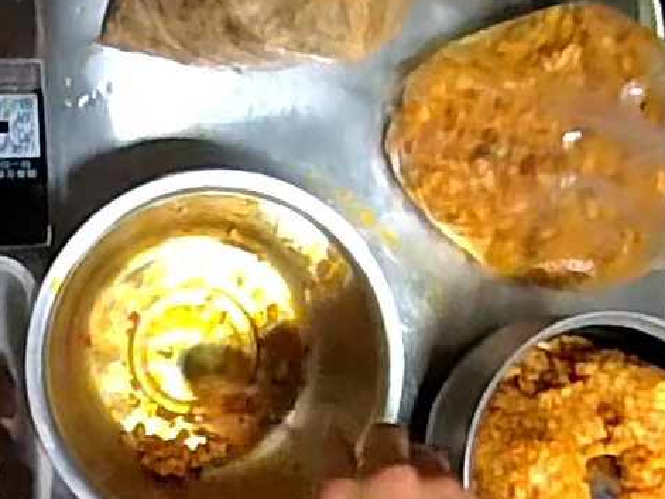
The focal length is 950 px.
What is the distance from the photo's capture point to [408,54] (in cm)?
65.6

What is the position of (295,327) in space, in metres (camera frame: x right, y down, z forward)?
(-0.026, 0.051, 0.629)

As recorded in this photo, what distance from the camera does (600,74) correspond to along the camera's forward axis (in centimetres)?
64.1

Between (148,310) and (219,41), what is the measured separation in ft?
0.57

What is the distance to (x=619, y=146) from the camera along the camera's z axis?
63.5 centimetres

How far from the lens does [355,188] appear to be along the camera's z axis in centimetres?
65.3

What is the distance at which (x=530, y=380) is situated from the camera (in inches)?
25.44

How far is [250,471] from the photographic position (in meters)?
0.62

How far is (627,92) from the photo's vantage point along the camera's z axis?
0.62 m

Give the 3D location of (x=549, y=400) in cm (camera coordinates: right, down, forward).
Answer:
(13.4, 9.7, 62.9)

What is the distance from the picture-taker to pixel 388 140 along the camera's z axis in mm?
644

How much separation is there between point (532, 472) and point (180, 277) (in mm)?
242

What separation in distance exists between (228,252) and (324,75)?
5.29 inches

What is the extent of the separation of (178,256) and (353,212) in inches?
4.89

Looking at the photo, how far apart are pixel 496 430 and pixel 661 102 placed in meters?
0.23

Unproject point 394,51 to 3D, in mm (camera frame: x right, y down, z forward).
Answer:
(38, -130, 650)

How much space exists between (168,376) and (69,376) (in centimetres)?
6.4

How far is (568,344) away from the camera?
0.67 metres
